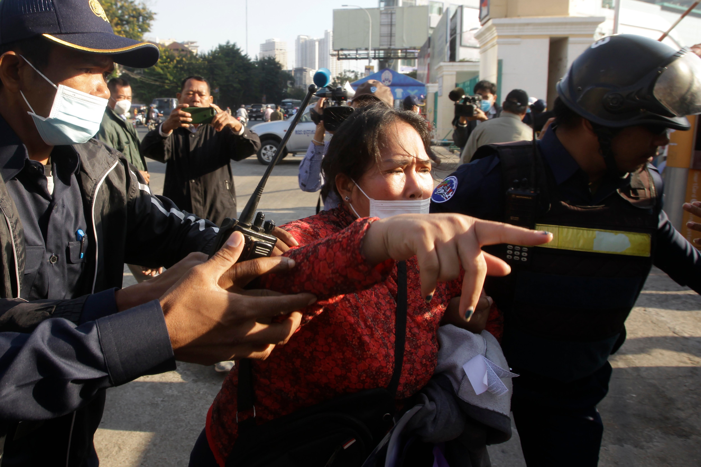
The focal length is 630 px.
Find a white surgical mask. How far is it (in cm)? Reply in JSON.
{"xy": [69, 115], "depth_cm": 117.1}
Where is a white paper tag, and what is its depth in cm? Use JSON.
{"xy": [486, 375], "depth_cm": 105.8}
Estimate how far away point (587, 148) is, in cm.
131.0
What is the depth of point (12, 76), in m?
1.143
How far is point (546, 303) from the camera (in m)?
1.268
